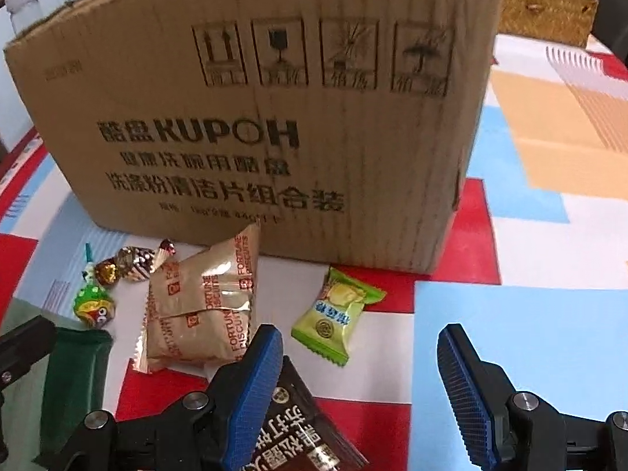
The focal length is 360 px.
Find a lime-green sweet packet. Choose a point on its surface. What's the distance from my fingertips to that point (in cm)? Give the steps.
Where the fingertips would meet: pixel (363, 334), depth ≈ 12.9 cm
Lime-green sweet packet: pixel (327, 327), depth ≈ 16.4 cm
Ahead = object depth - fingertip depth = 16.4 - 12.9 = 3.5 cm
Right of the fingertips ≈ -1.7 cm
Down from the fingertips ≈ 0.6 cm
Straight-line distance = sqrt(ahead^2 + right^2 + down^2) = sqrt(3.5^2 + (-1.7)^2 + 0.6^2) = 3.9 cm
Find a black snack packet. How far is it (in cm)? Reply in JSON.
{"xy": [301, 449], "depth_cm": 12.5}
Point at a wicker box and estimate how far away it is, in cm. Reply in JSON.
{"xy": [543, 7], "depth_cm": 38.8}
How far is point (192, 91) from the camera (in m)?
0.112
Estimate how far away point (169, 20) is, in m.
0.089
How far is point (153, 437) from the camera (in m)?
0.064
